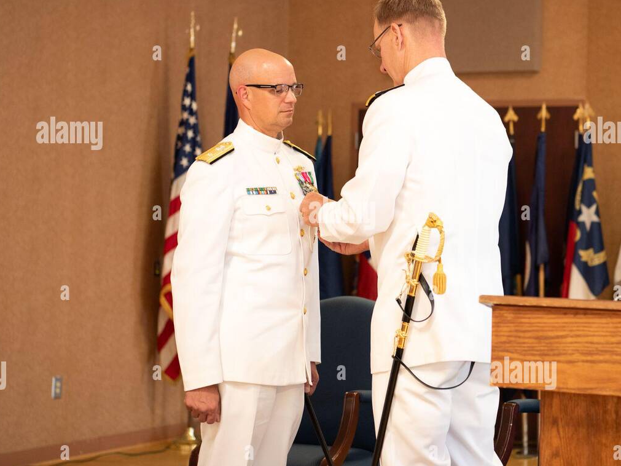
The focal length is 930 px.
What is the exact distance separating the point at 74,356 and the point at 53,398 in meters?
0.27

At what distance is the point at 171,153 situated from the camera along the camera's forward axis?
20.6ft

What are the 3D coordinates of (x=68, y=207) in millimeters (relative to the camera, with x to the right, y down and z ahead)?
(-1378, -145, 5372)

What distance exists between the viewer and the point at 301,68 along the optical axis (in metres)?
7.61

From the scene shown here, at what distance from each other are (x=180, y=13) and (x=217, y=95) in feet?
2.31

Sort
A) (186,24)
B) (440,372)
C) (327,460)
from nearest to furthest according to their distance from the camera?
(440,372) < (327,460) < (186,24)

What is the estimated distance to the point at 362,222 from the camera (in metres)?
2.17

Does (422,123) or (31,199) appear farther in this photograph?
(31,199)

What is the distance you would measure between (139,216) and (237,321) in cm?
355

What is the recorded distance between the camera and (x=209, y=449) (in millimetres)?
2525

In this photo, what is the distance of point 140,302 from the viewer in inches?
235

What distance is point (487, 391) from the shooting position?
2231 mm

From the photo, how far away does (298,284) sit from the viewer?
2656mm

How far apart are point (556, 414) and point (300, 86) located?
1.31 metres

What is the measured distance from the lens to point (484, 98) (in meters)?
6.85

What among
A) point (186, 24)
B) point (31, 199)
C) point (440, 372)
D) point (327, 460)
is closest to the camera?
point (440, 372)

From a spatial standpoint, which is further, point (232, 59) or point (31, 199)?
point (232, 59)

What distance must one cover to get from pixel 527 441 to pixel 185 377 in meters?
4.31

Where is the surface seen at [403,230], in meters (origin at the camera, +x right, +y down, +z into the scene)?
(0.22, -0.01, 2.22)

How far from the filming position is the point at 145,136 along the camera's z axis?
6.03 metres

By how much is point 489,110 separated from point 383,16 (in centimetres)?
36

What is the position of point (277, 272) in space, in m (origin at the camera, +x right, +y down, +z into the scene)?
(-0.09, 0.11, 2.59)

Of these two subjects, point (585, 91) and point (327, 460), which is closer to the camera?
point (327, 460)
